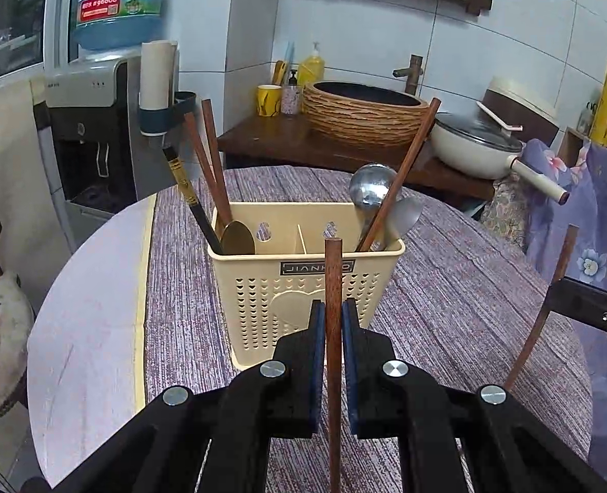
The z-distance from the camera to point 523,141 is 0.78 metres.
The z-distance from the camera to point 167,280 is 0.39 metres.
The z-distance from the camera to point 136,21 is 0.56 metres.
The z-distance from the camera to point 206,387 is 0.28 metres.
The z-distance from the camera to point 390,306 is 0.39 metres.
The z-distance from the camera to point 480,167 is 0.71 metres.
